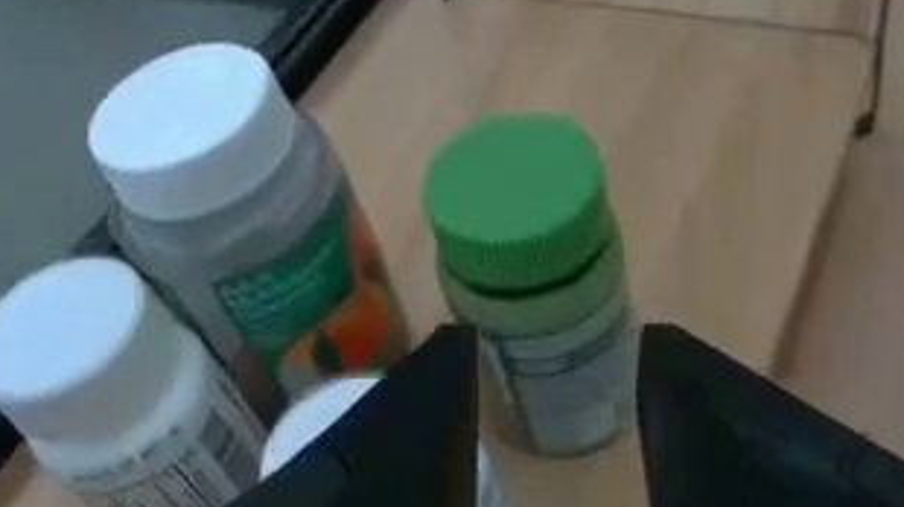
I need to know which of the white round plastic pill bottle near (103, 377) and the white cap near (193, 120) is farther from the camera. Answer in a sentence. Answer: The white cap is the farther one.
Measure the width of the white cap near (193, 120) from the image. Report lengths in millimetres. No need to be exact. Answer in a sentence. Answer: I'd estimate 48 mm.
